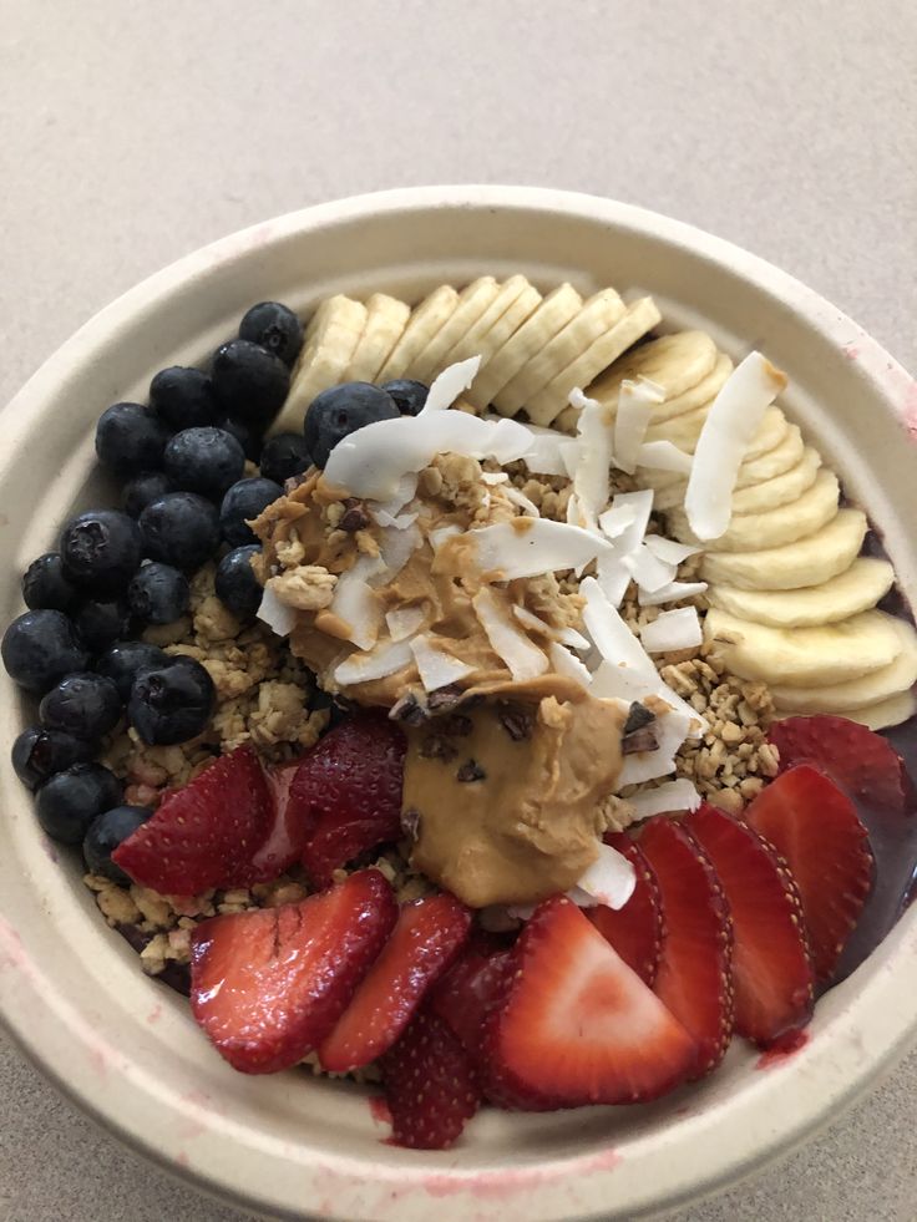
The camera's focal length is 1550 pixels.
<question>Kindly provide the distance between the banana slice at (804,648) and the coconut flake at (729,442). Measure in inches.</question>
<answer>1.5 inches</answer>
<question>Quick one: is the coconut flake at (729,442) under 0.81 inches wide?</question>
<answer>Yes</answer>
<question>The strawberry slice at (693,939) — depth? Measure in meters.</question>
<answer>0.240 meters</answer>
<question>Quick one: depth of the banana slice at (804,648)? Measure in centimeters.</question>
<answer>26.6 centimeters</answer>
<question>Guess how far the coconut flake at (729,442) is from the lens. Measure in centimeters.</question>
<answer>26.9 centimeters</answer>
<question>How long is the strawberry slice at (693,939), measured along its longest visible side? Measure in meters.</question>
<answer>0.039 meters</answer>
